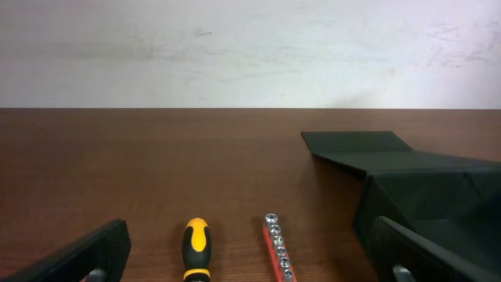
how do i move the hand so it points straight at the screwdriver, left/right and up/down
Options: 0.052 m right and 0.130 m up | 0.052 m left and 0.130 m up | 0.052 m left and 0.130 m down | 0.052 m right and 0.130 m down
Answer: 0.052 m left and 0.130 m down
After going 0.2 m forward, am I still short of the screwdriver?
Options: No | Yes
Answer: No
